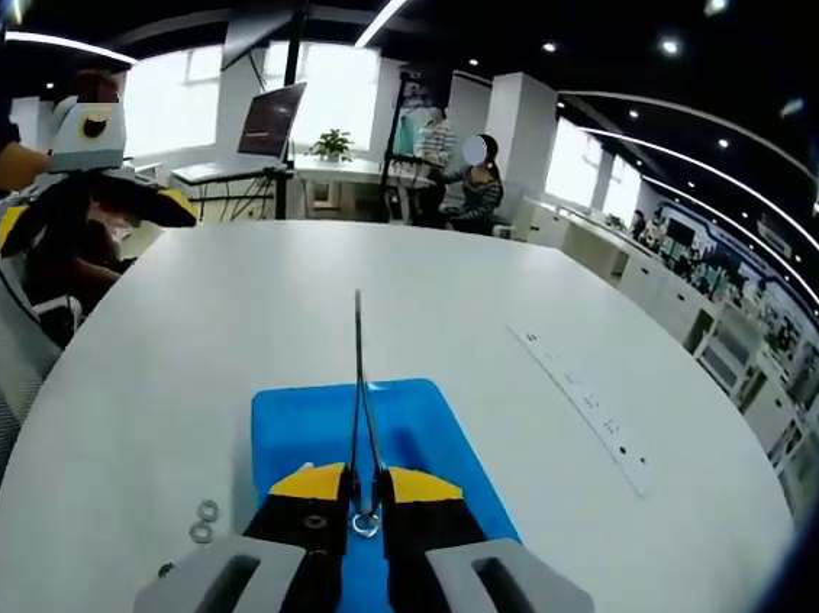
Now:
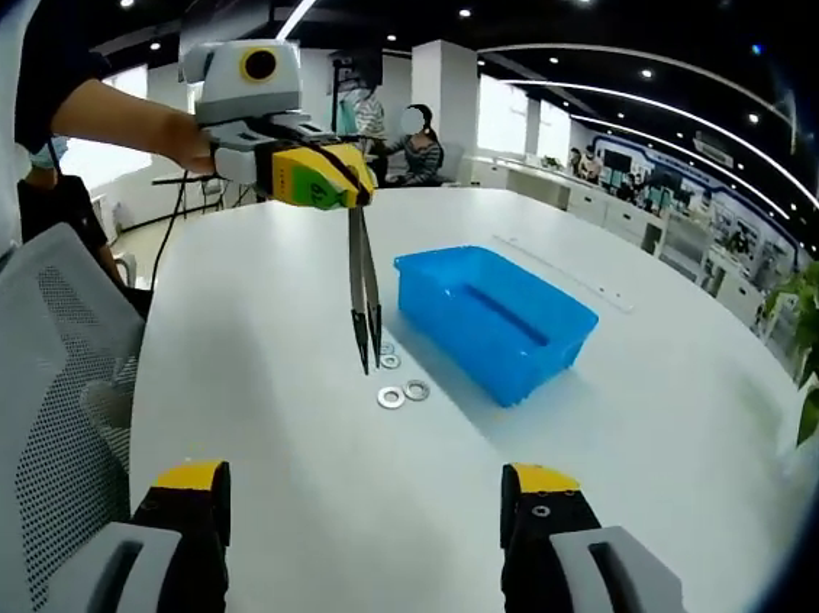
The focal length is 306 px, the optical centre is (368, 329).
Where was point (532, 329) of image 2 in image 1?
hidden
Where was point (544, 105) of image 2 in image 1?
[618, 160]
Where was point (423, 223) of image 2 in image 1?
[420, 290]
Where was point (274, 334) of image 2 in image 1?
[127, 434]
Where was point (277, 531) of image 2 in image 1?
out of view
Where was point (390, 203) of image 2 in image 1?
[400, 249]
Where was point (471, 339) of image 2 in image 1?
hidden
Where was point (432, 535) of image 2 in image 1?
out of view
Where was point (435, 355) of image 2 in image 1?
hidden
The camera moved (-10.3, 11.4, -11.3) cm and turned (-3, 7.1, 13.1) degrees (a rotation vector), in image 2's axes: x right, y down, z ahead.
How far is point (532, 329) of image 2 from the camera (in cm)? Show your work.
Match in image 1: hidden, so can't triangulate
Depth by eye ≈ 27.6 cm
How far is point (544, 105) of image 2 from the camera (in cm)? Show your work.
Match in image 1: (618, 160)
Lens distortion: too large to triangulate
Depth by eye ≈ 405.6 cm
